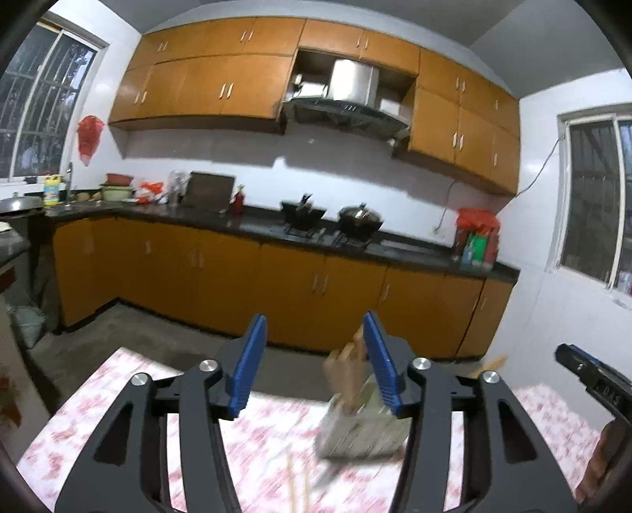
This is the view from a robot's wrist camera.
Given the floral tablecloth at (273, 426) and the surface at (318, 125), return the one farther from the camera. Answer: The surface at (318, 125)
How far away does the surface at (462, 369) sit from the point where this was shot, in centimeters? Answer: 150.2 centimeters
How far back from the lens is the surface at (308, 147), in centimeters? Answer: 176.3 centimeters
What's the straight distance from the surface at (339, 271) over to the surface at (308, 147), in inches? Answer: 40.3 inches
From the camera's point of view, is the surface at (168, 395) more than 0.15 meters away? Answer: No
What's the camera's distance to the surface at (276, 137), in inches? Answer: 68.5 inches
